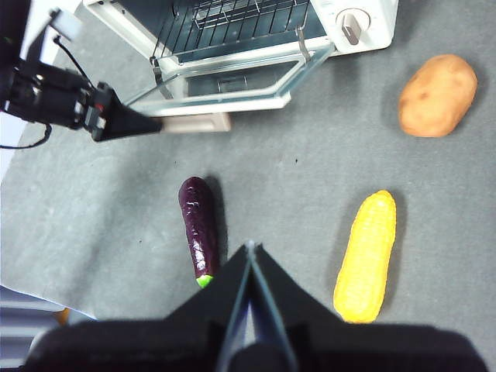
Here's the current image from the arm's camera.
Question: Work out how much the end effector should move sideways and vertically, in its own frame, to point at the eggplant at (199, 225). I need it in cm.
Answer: left by 7.1 centimeters, down by 14.1 centimeters

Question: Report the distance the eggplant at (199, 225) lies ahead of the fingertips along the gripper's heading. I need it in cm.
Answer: 29.1 centimeters

